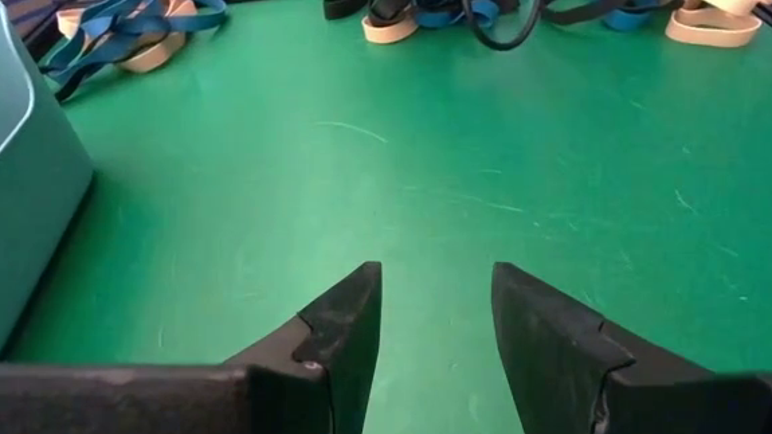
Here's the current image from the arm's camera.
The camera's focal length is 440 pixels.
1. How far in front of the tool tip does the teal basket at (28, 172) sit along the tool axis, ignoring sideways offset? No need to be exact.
14cm
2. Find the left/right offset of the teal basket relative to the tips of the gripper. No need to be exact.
left: 22cm
